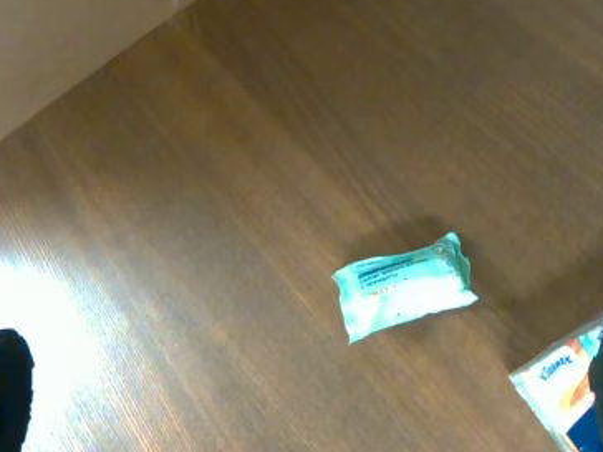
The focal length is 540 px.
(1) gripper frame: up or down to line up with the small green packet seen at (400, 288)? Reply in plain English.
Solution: It's down in the gripper's frame.
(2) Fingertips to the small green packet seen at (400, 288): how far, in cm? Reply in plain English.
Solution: About 36.6cm.
